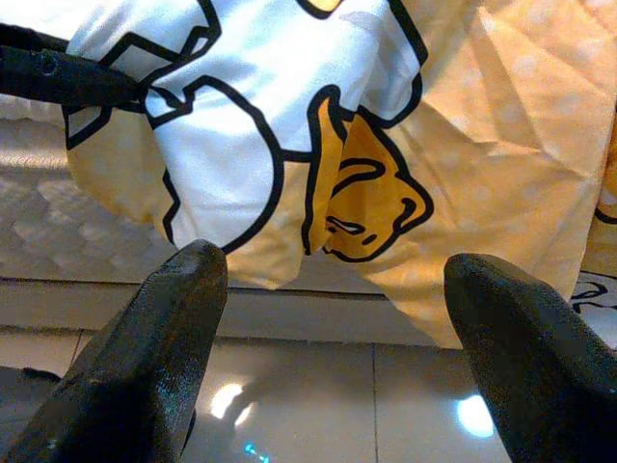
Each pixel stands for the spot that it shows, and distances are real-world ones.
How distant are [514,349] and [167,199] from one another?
0.768 feet

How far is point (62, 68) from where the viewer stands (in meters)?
0.204

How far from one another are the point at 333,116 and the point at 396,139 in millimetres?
60

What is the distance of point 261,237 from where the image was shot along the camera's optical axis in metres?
0.230

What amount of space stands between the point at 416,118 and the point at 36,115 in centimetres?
25.8

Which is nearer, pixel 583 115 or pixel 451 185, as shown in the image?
pixel 583 115

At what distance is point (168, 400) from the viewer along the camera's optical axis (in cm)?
6.5

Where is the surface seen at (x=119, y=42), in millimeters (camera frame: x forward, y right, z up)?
(217, -106, 104)

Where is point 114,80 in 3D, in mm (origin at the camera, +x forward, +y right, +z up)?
(221, -110, 84)

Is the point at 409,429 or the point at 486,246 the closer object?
the point at 486,246

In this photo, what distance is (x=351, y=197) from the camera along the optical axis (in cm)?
28.3

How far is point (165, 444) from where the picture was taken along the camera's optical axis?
0.066 metres

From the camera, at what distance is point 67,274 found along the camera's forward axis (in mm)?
476

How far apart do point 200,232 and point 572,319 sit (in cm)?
21.1

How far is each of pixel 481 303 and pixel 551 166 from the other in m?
0.181

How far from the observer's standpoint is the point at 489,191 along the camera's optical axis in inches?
9.83

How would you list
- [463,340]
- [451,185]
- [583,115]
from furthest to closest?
[451,185]
[583,115]
[463,340]

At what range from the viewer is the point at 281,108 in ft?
0.695

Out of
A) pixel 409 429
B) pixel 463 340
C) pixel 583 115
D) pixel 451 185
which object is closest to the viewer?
pixel 463 340

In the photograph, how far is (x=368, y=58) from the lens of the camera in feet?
0.669

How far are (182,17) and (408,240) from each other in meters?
0.211

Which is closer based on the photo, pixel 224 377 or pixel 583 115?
pixel 583 115

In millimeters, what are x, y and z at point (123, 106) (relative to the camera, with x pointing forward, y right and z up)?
(236, -112, 74)
